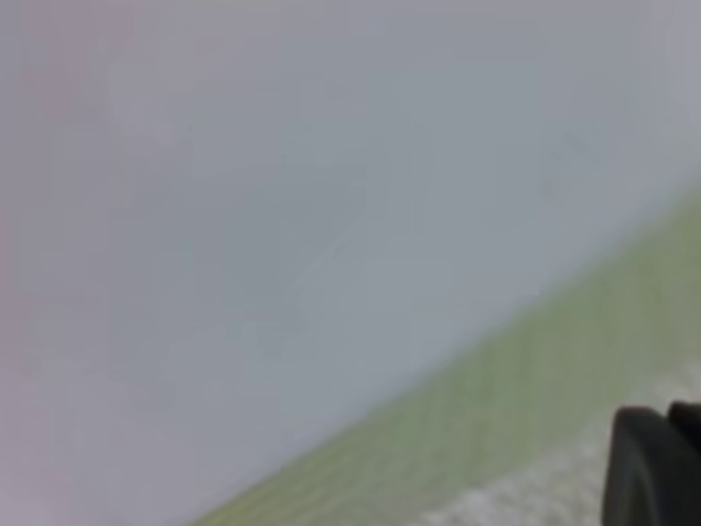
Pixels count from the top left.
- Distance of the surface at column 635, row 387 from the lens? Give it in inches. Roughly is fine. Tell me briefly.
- The camera sees the surface at column 635, row 387 at a depth of 23 inches.
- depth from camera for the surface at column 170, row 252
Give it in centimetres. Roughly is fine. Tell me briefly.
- In camera coordinates, the surface at column 170, row 252 has a depth of 95 centimetres.
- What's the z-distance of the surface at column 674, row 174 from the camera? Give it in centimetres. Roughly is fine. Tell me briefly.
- In camera coordinates, the surface at column 674, row 174 has a depth of 75 centimetres.
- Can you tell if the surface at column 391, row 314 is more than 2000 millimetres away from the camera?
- no
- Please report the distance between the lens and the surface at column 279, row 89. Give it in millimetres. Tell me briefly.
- In camera coordinates, the surface at column 279, row 89 has a depth of 800 millimetres.
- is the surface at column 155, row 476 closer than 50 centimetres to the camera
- no
